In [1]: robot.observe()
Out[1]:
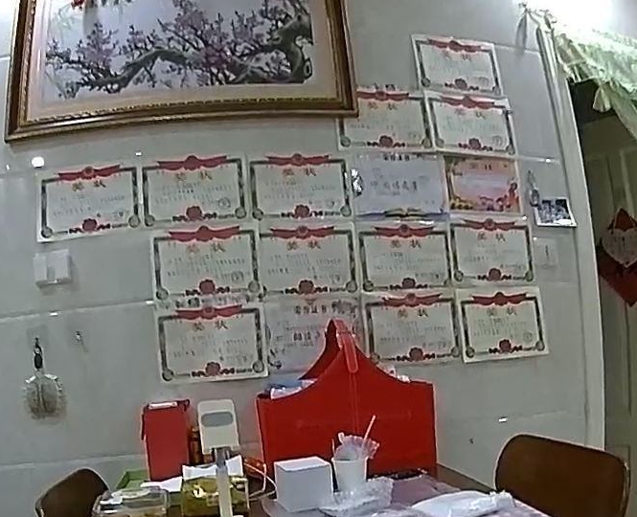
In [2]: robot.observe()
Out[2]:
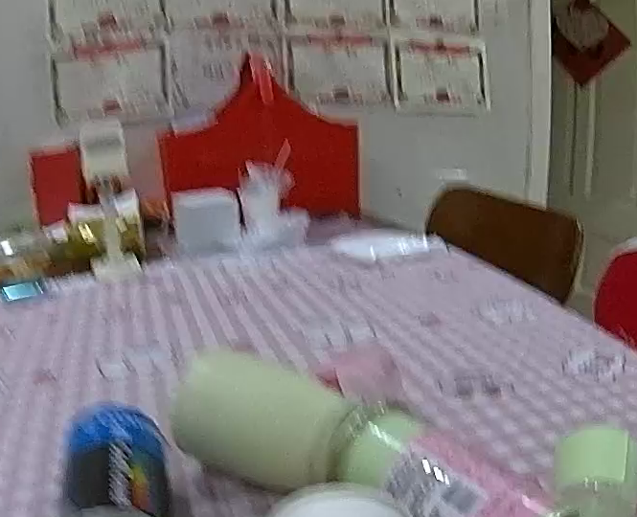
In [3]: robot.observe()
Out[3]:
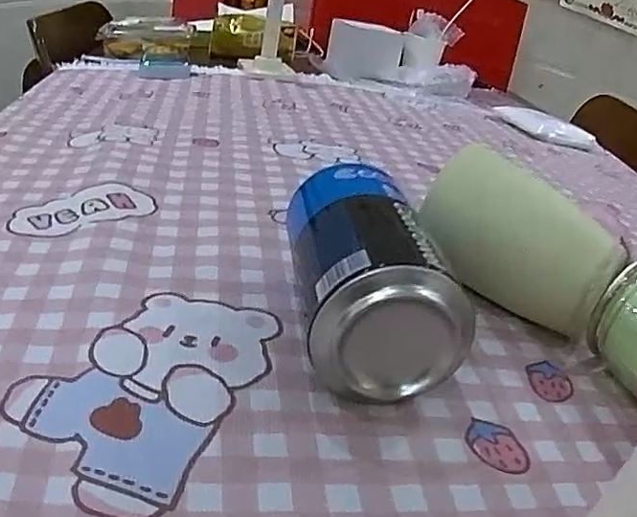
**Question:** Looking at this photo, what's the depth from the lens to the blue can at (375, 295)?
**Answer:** 21 cm.

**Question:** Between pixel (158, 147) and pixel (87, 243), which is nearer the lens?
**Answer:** Pixel (87, 243).

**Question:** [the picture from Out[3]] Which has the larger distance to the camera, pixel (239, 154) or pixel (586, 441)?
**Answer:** Pixel (239, 154).

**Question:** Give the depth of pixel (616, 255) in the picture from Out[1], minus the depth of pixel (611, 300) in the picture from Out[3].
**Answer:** 214 cm.

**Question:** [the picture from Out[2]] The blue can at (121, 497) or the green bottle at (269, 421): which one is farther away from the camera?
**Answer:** The green bottle.

